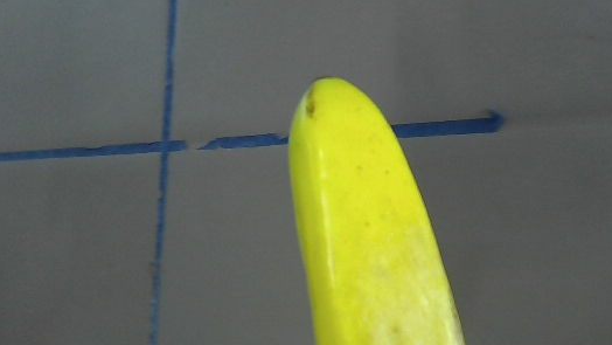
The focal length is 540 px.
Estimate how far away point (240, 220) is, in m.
0.457
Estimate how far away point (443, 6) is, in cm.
38.7
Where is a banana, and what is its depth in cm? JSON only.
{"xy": [389, 336], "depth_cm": 12.2}
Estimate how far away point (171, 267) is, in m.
0.489
